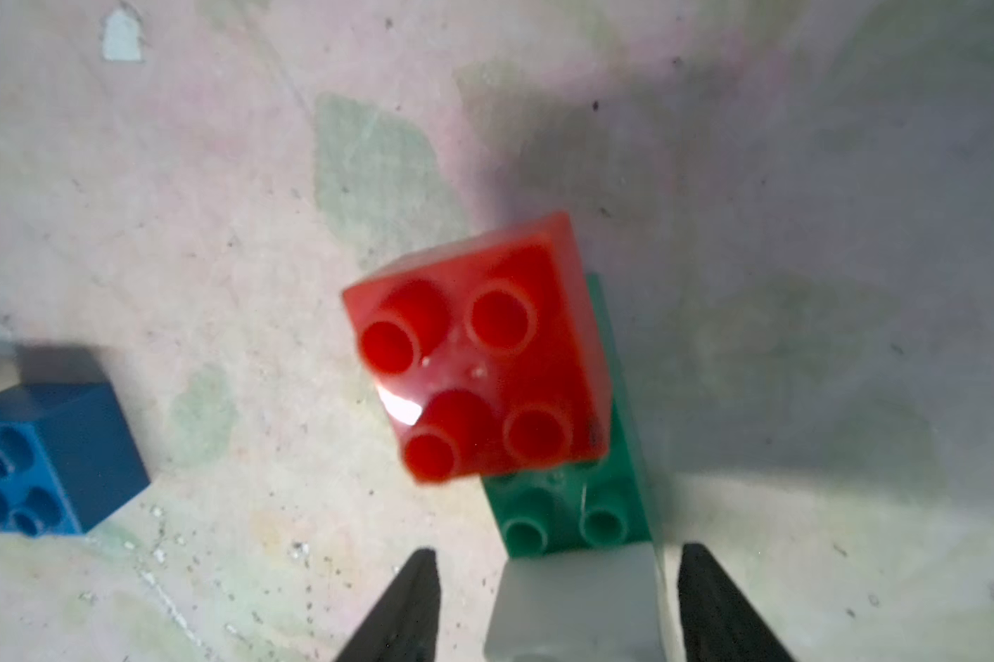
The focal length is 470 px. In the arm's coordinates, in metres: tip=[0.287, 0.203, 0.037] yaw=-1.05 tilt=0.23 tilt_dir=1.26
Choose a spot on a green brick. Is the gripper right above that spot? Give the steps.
Green brick: at (568, 516)
Spot straight below the gripper: (548, 553)
Error right in the image ~ 0.004 m
Error up in the image ~ 0.007 m
Image right, in the arm's axes = (cos(yaw), sin(yaw)) = (cos(-1.05), sin(-1.05)) = (0.498, -0.867)
Image up, in the arm's axes = (-sin(yaw), cos(yaw)) = (0.867, 0.498)
Move = error right * image right + error up * image up = 0.004 * (0.498, -0.867) + 0.007 * (0.867, 0.498) = (0.008, 0.000) m
New position = tip + move = (0.287, 0.203) + (0.008, 0.000) = (0.295, 0.203) m
Distance to move = sqrt(0.008**2 + 0.000**2) = 0.008 m
Lined up (within 0.02 m)? 0.008 < 0.02, so yes
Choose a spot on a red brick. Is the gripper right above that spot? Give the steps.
Red brick: at (487, 355)
Spot straight below the gripper: (548, 553)
Error right in the image ~ -0.009 m
Error up in the image ~ 0.045 m
Image right, in the arm's axes = (cos(yaw), sin(yaw)) = (cos(-1.05), sin(-1.05)) = (0.498, -0.867)
Image up, in the arm's axes = (-sin(yaw), cos(yaw)) = (0.867, 0.498)
Move = error right * image right + error up * image up = -0.009 * (0.498, -0.867) + 0.045 * (0.867, 0.498) = (0.035, 0.030) m
New position = tip + move = (0.287, 0.203) + (0.035, 0.030) = (0.322, 0.233) m
Distance to move = sqrt(0.035**2 + 0.030**2) = 0.046 m
Lined up (within 0.02 m)? 0.046 >= 0.02, so no
